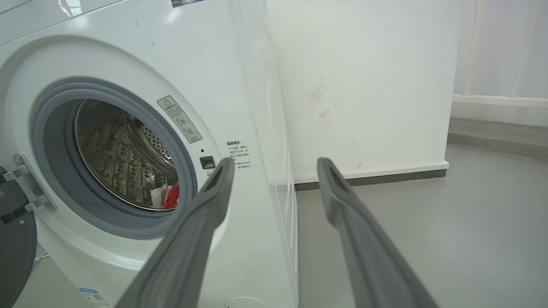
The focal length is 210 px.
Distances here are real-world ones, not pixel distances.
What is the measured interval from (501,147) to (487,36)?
601 millimetres

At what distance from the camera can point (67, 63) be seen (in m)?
0.313

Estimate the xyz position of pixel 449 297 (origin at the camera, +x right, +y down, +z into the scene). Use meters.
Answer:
(0.455, 0.377, 0.515)

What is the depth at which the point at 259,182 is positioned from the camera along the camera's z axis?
0.345 meters

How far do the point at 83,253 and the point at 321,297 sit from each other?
2.036 feet

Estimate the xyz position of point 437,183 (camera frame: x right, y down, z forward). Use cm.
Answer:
(74.5, 14.6, 93.3)

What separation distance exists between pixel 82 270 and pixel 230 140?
22.37 inches

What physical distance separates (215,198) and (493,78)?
1688 mm

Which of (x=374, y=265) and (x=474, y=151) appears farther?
(x=474, y=151)

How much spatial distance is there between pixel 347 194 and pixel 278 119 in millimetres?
506

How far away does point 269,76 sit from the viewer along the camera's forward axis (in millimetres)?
500

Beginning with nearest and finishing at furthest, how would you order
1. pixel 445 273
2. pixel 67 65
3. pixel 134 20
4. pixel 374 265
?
pixel 374 265 → pixel 134 20 → pixel 67 65 → pixel 445 273

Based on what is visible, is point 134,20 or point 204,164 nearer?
point 134,20

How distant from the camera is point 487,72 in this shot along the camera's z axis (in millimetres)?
1129

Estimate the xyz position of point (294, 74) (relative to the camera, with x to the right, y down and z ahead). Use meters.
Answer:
(0.089, -0.312, 0.856)

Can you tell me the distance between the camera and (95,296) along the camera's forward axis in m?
0.561

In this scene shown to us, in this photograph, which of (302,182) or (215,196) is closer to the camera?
(215,196)

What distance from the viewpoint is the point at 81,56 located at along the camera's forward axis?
30.5 centimetres

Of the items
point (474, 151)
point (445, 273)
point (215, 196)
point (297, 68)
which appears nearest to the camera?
point (215, 196)

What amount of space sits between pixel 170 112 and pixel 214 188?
0.951 ft

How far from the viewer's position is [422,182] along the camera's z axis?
0.958 meters

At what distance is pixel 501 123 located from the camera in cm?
118.7

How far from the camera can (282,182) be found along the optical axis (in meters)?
0.525
